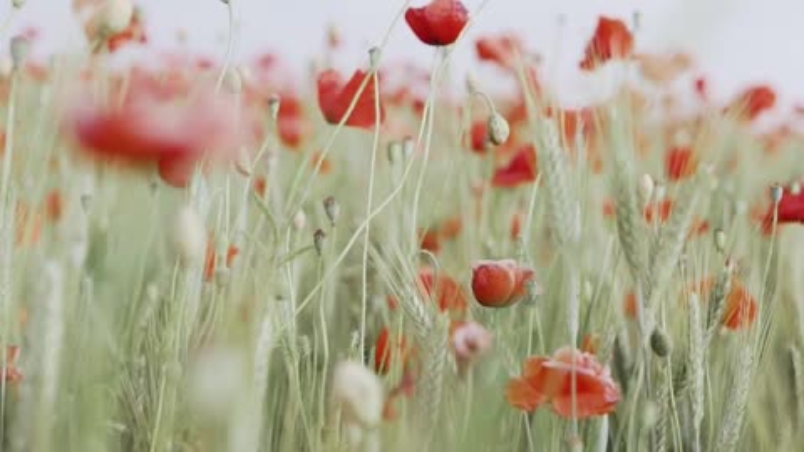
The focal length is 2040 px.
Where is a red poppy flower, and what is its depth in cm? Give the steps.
Pixel: (158, 131)
Endpoints: (66, 128), (247, 139)
Span in the image = sqrt((247 - 66)^2 + (139 - 128)^2) = 181 px
Real span ≈ 6.3 cm
Distance = focal length * real span / span in the image = 2040 * 6.3 / 181 = 71.0 cm
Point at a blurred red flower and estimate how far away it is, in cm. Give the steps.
Pixel: (561, 385)
Endpoints: (508, 384), (618, 389)
Span in the image = sqrt((618 - 508)^2 + (389 - 384)^2) = 110 px
Real span ≈ 6.0 cm
Distance = focal length * real span / span in the image = 2040 * 6.0 / 110 = 111.3 cm
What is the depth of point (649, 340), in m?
1.146
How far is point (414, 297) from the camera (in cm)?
105.4
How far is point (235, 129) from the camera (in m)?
0.684
